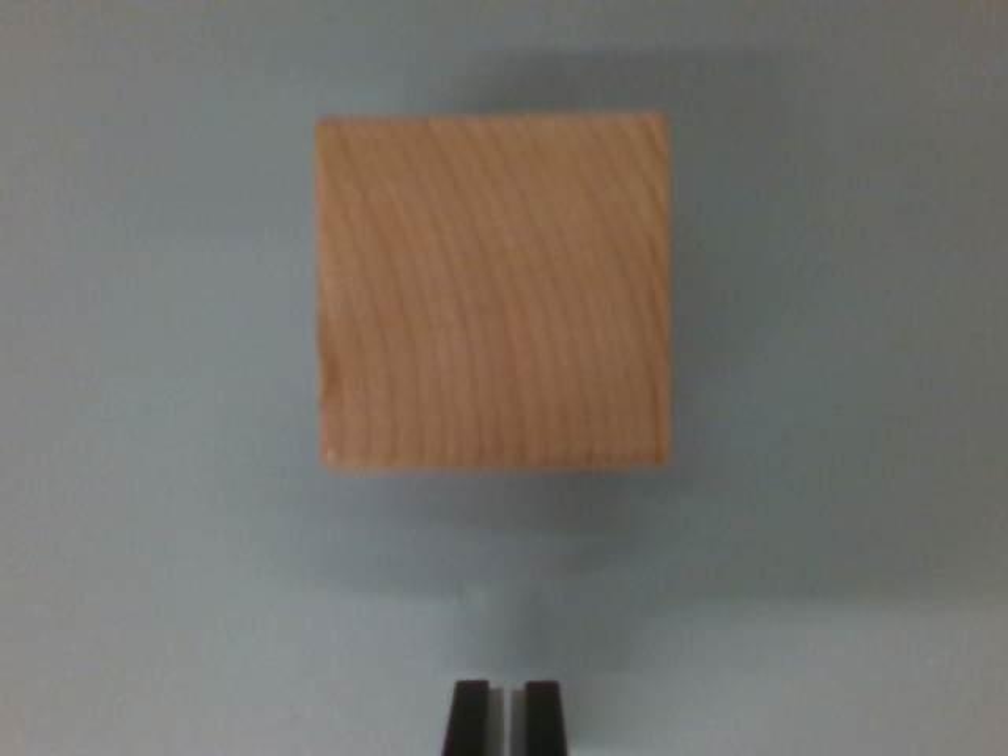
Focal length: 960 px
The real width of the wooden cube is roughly 43 millimeters.
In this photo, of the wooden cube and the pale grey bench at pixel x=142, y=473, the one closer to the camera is the wooden cube.
